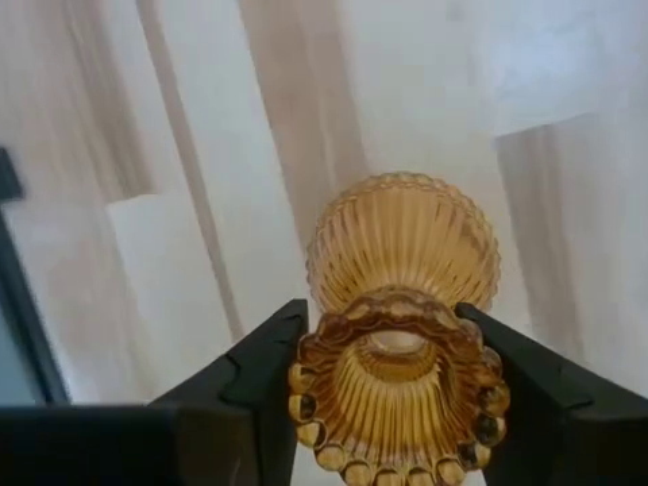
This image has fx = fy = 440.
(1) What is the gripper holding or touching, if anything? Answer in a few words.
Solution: An amber ribbed glass object
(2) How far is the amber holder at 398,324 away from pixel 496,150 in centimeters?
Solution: approx. 10.4 cm
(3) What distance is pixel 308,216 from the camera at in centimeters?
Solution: approx. 17.1 cm
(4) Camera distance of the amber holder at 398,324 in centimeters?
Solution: approx. 7.7 cm
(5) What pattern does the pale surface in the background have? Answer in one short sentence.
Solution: It has a wood-grain pattern of strips in lighter and darker tones.
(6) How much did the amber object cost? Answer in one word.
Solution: Unknown
